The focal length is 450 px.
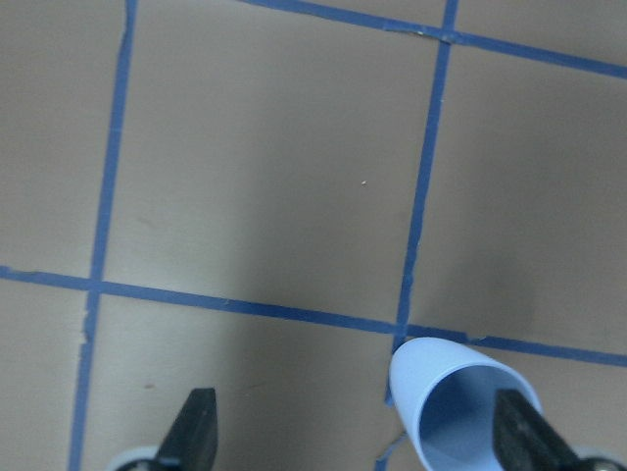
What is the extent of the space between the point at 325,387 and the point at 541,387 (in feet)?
0.589

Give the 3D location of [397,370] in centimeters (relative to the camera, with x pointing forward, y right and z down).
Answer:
(33.8, 6.0, 9.9)

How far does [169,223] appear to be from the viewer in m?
0.352

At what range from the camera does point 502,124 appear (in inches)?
14.41

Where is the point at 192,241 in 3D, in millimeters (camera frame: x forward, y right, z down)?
(354, -96, 4)

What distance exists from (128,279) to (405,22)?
295 mm

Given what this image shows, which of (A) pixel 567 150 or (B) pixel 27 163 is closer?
(B) pixel 27 163

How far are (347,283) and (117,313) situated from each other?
18.1 centimetres

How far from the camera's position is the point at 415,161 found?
0.363 m

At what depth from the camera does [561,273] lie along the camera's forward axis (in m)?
0.374

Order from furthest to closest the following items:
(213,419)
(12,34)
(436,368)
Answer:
(12,34), (436,368), (213,419)

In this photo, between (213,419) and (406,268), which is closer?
(213,419)

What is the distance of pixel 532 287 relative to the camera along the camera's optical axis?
37.3cm

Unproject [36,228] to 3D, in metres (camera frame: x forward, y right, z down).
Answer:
(0.346, -0.213, -0.007)

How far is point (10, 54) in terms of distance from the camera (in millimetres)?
339

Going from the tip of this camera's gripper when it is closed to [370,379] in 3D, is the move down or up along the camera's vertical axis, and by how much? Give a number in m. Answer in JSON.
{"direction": "down", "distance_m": 0.057}

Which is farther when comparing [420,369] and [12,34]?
[12,34]

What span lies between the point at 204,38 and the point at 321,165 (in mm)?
132

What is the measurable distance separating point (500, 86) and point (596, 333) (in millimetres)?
218

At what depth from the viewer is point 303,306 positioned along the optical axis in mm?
362

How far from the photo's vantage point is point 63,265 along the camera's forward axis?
0.349 metres

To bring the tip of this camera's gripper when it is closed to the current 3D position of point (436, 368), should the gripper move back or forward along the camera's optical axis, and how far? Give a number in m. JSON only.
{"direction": "forward", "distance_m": 0.115}

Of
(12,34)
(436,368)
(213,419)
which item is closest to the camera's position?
(213,419)

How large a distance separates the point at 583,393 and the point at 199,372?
1.041 ft

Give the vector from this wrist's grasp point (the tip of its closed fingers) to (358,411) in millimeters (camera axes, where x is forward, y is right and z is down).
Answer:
(208, 22, 84)

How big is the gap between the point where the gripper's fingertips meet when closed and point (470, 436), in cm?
20.1

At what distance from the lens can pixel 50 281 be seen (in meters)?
0.348
